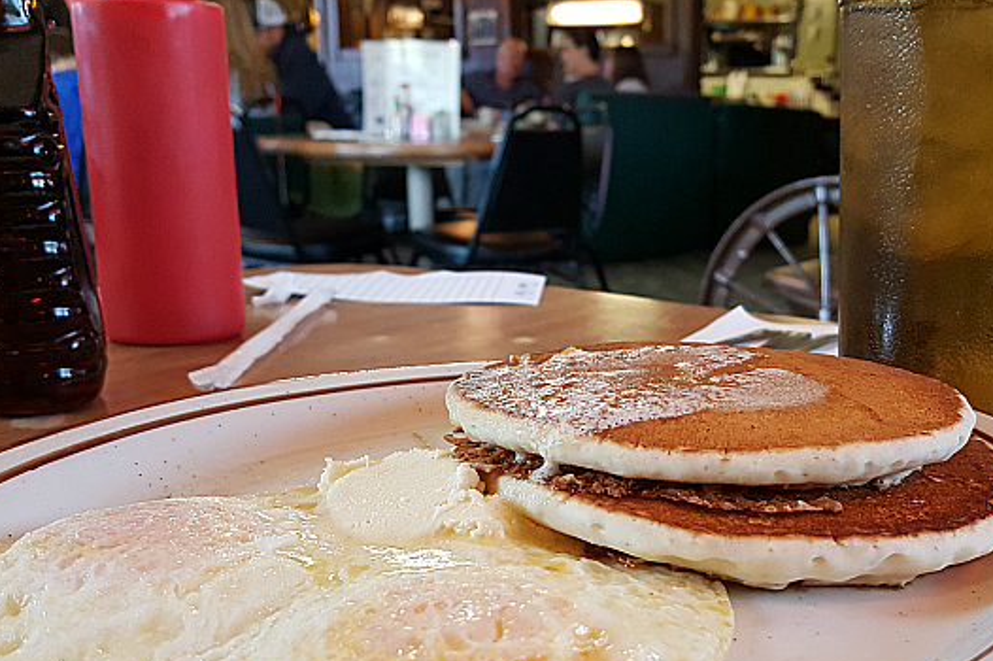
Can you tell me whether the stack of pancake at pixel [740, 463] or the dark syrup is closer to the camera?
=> The stack of pancake.
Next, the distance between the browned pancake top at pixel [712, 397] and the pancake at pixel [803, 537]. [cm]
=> 5.7 cm.
